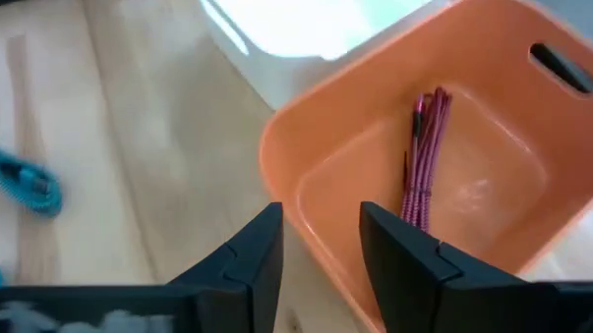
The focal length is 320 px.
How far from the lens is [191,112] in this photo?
25.9 cm

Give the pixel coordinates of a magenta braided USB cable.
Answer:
[425, 158]

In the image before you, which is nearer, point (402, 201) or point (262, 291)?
point (262, 291)

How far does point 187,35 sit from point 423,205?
0.247 metres

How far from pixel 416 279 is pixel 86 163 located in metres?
0.255

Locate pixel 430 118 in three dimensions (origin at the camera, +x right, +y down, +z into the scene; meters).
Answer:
(0.099, -0.036, 0.234)

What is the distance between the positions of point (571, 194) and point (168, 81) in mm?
305

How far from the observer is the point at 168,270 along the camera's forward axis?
0.695 feet

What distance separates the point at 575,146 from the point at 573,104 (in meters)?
0.029

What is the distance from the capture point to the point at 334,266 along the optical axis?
0.682 feet

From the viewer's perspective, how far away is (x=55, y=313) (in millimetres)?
33

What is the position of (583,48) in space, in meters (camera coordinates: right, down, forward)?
(0.171, -0.070, 0.187)

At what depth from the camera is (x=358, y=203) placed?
22.6 cm

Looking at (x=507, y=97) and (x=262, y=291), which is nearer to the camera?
(x=262, y=291)

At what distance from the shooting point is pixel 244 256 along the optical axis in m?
0.068

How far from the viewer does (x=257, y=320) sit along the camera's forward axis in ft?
0.217

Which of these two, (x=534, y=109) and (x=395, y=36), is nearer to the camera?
(x=395, y=36)

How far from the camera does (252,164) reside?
0.790 ft
